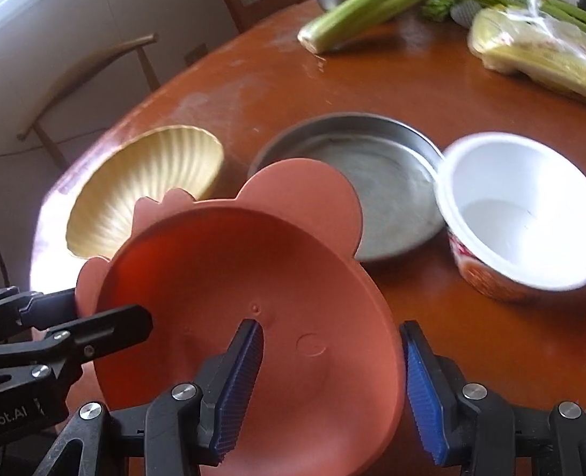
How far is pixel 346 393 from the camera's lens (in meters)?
0.122

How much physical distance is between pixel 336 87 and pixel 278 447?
321 millimetres

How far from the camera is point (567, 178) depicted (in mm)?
150

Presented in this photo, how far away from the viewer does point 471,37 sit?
315mm

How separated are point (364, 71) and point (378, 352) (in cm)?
32.2

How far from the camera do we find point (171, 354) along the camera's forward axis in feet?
0.494

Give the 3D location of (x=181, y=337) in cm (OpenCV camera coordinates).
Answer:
(-5.6, 4.8, 15.1)

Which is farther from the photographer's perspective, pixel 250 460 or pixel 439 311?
pixel 439 311

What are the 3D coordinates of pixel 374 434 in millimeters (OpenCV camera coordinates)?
(28, 73, 105)

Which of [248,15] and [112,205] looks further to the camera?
[248,15]

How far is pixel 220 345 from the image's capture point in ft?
0.477

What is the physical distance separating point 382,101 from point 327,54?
13.5cm

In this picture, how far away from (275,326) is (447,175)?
0.116 m

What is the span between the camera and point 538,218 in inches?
7.08

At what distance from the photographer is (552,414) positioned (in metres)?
0.057

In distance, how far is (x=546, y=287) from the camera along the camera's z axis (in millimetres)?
113

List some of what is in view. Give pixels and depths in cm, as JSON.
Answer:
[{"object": "single pink bear-eared bowl", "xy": [295, 286], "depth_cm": 13.3}, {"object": "wooden table", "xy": [525, 100], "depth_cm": 27.1}]

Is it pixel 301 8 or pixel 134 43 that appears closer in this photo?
pixel 301 8
